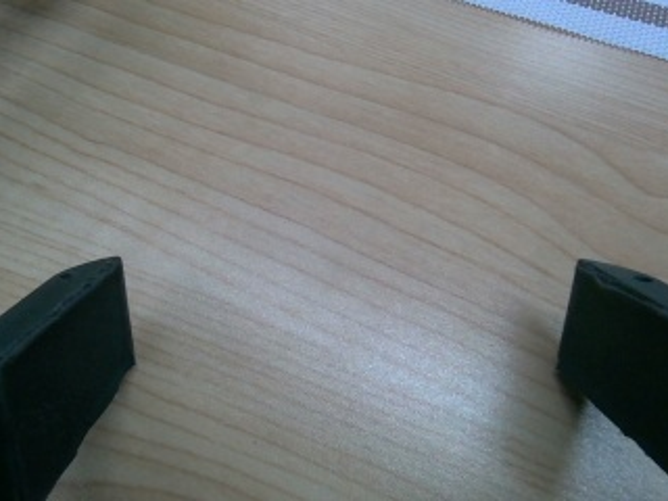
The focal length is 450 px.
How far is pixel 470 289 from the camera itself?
0.348 ft

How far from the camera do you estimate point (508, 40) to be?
5.69 inches

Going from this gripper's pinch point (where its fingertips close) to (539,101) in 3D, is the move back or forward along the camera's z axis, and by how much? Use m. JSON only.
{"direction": "forward", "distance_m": 0.021}

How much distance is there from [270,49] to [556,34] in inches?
3.54

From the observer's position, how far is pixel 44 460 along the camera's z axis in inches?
2.28

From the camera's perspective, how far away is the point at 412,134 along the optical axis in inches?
4.94

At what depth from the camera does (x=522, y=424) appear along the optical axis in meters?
0.093

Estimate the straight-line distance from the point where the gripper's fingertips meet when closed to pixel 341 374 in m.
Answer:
0.025

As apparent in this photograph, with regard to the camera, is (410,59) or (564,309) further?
(410,59)

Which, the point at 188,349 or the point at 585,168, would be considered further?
the point at 585,168

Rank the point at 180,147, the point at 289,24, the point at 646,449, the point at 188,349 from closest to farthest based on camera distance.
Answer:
the point at 646,449 → the point at 188,349 → the point at 180,147 → the point at 289,24

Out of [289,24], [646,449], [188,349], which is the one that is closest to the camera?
[646,449]

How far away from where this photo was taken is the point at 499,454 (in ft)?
0.297

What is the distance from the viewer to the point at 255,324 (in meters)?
0.099

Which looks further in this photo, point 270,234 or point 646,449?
point 270,234

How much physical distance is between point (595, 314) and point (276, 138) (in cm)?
8.4

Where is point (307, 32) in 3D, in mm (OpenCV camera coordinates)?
(-8, -69, 142)

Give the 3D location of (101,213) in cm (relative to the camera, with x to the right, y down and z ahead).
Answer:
(-5.8, -0.9, 10.9)

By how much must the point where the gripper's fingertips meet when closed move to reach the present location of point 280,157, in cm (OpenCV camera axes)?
(-1.5, -3.3, 0.7)

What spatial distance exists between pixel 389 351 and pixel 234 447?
3.7cm

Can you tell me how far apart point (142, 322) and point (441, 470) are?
0.227 feet

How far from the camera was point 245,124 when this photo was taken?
0.408 feet

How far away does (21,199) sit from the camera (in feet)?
0.361

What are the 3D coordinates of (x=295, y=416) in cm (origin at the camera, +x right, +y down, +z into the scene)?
(-0.8, 3.4, 9.1)

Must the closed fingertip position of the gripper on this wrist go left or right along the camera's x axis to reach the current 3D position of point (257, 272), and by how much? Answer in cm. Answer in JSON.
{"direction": "left", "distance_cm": 1.9}

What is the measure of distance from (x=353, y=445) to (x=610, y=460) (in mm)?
50
